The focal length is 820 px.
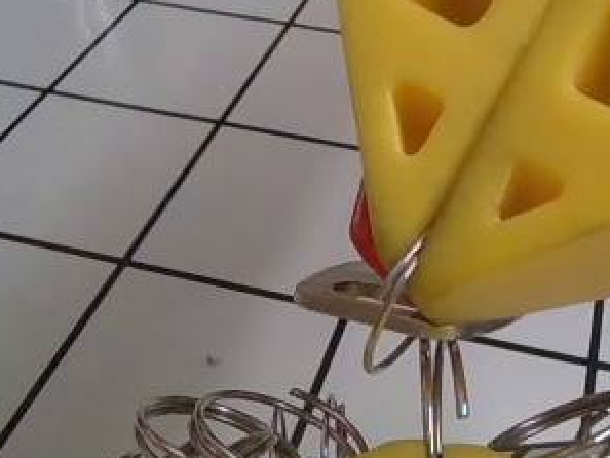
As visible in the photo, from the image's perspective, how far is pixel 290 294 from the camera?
0.344 meters

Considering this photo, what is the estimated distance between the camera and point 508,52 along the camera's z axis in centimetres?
6.8

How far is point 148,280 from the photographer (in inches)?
14.01

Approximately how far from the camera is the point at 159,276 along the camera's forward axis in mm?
357

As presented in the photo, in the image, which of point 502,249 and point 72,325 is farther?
point 72,325

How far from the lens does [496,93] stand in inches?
2.70

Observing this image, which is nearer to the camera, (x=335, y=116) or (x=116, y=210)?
(x=116, y=210)

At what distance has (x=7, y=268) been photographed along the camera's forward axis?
367mm

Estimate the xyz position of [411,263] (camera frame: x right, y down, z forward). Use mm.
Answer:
(10, 3, 73)

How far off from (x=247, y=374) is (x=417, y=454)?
236 mm

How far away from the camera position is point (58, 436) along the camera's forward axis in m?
0.307

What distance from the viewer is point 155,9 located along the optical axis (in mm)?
512

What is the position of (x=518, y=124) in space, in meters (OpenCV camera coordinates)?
(0.018, -0.009, 0.068)

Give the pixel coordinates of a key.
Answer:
(327,290)

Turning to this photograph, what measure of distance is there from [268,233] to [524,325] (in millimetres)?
121

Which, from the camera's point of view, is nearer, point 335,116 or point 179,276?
point 179,276

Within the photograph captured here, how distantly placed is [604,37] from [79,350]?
29.6cm

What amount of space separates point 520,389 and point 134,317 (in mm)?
156
